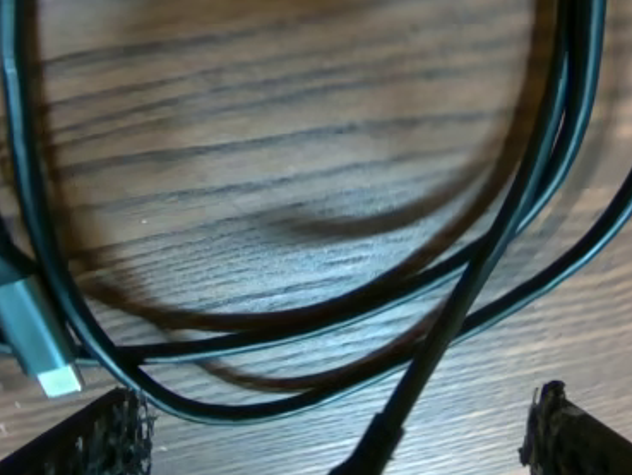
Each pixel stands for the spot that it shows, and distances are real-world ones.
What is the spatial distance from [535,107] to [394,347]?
71 mm

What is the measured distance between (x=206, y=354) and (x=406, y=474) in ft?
0.261

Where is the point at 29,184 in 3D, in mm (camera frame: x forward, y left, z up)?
(114, 57, 11)

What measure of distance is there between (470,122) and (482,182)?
0.050 ft

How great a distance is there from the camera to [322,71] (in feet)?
0.371

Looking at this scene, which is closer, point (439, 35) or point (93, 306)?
point (439, 35)

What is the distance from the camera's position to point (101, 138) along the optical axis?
0.385ft

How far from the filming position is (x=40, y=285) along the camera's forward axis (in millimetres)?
112

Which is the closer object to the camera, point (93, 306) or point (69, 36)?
point (69, 36)

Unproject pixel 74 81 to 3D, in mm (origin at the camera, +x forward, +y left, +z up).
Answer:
(112, 48, 31)

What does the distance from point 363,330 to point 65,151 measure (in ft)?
0.270

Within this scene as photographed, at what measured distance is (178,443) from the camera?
0.530 feet

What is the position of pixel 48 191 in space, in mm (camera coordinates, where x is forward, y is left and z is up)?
(122, 57, 10)

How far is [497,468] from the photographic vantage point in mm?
177

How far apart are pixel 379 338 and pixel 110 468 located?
0.078 meters

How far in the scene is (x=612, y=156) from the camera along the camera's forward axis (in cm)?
12.6

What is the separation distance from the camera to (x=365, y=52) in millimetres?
112

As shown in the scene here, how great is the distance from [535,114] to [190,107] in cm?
7.4

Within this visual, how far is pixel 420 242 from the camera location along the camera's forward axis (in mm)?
134

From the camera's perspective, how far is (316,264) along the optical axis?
5.33 inches
